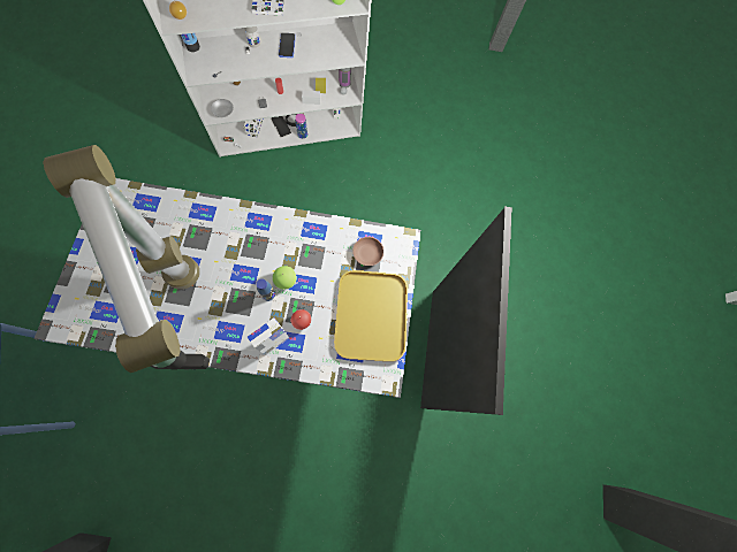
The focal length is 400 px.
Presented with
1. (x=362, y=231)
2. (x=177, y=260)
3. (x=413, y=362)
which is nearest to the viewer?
(x=177, y=260)

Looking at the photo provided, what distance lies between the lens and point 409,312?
1.301 m

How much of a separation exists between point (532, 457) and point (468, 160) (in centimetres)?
163.9

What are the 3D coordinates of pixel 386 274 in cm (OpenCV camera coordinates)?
(5.9, -0.6, 131.7)

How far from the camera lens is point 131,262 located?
0.812 metres

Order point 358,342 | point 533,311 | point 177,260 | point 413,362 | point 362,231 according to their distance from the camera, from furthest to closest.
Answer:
point 533,311, point 413,362, point 362,231, point 358,342, point 177,260

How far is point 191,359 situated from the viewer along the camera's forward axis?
3.144 feet

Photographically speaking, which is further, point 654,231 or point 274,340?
point 654,231

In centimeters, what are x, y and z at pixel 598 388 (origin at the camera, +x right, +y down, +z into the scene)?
(116.5, 56.9, 200.8)

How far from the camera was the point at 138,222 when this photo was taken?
96.2cm

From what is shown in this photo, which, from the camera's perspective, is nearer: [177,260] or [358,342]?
[177,260]

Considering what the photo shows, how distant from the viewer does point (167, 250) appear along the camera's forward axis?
108.8cm

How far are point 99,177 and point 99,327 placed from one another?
62.6cm

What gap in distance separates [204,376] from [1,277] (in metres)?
1.142

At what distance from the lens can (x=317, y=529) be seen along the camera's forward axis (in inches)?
68.19

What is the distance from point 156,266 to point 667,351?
2.423 meters

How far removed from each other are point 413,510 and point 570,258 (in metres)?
1.544

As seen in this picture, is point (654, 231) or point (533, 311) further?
point (654, 231)

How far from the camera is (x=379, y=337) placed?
126.6 cm

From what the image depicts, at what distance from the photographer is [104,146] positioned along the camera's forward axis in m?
2.225

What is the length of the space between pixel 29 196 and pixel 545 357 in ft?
9.320

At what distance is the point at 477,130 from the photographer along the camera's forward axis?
2.438m

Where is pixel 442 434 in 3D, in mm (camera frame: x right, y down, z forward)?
(354, 755, 1888)
